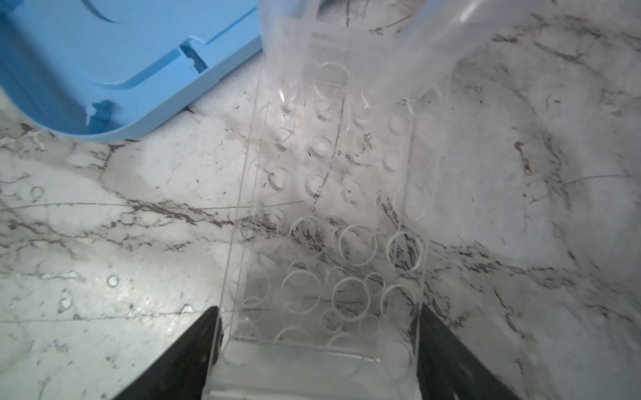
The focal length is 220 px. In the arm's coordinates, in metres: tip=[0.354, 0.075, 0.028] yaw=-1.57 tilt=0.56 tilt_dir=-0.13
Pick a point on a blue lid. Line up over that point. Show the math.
Blue lid: at (105, 65)
Spot straight below the gripper: (306, 302)
Error right in the image: about -0.096 m
Error up in the image: about 0.109 m
Image right, in the arm's axes = (cos(yaw), sin(yaw)) = (cos(-1.57), sin(-1.57)) = (0.001, -1.000)
Image up, in the arm's axes = (-sin(yaw), cos(yaw)) = (1.000, 0.001)
Move = error right * image right + error up * image up = -0.096 * (0.001, -1.000) + 0.109 * (1.000, 0.001) = (0.109, 0.096) m
Target = tip + move = (0.354, 0.075) + (0.109, 0.096) = (0.463, 0.171) m
Length of the move = sqrt(0.109^2 + 0.096^2) = 0.145 m
Lined up to begin with (within 0.02 m)? 0.145 >= 0.02, so no
